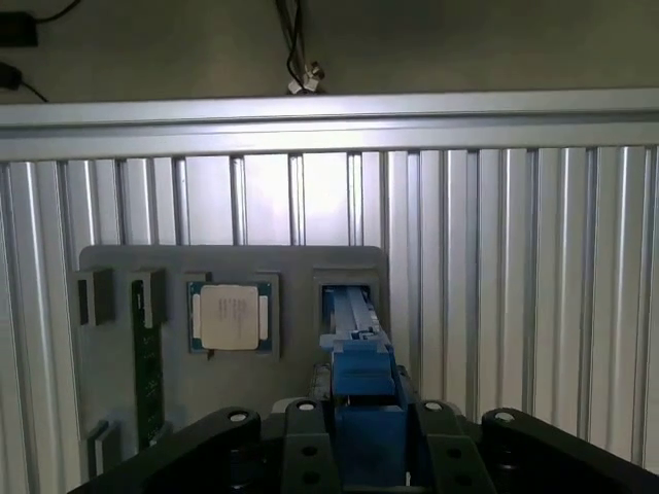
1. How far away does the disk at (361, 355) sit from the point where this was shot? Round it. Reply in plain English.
The disk at (361, 355) is at a depth of 13cm.
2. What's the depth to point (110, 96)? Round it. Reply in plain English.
From the lens, point (110, 96) is about 108cm away.
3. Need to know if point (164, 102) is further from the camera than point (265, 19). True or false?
False
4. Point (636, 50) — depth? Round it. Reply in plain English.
From where the picture was taken, point (636, 50) is about 104cm away.
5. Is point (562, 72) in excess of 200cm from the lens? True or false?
False
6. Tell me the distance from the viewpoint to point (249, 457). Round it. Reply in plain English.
Point (249, 457) lies at roughly 10cm from the camera.
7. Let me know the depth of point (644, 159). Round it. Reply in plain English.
Point (644, 159) sits 27cm from the camera.
